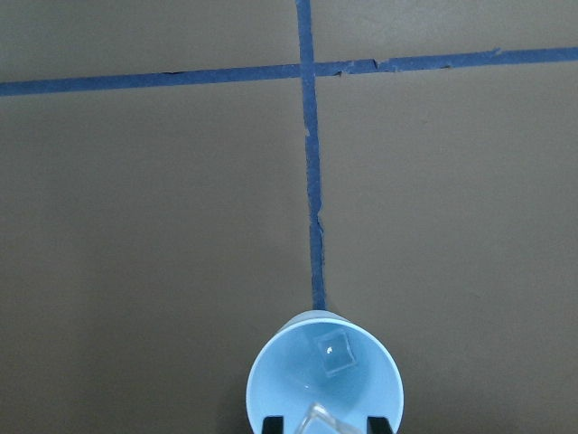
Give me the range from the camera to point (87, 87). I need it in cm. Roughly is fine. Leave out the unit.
30
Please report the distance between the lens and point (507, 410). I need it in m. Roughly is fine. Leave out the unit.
0.28
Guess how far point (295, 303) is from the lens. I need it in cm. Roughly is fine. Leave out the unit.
29
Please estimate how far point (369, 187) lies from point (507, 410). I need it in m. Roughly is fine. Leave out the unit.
0.18
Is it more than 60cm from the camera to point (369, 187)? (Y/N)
N
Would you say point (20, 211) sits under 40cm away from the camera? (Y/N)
Y
